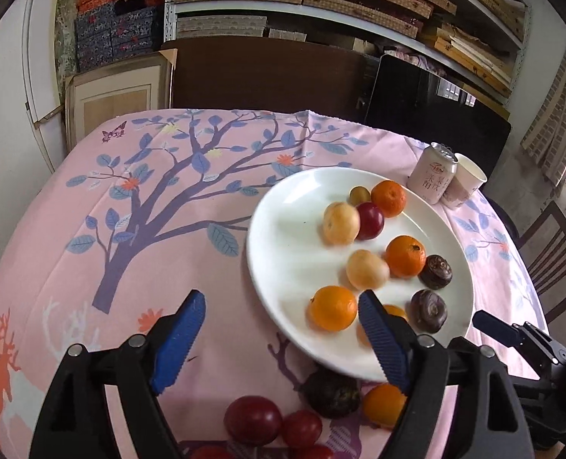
**Question:** How far is pixel (432, 234) from me, looking through this camera?
1. 10.5 inches
2. 22.2 inches
**Answer:** 1

**Question:** Give the depth of pixel (348, 404) relative to the camera.
1. 3.6 inches
2. 5.2 inches
**Answer:** 2

**Question:** Need depth of pixel (349, 402) from the camera.
1. 9.8 inches
2. 5.2 inches
**Answer:** 2

**Question:** closest to cam between pixel (243, 260) and pixel (171, 179)?
1. pixel (171, 179)
2. pixel (243, 260)
**Answer:** 2

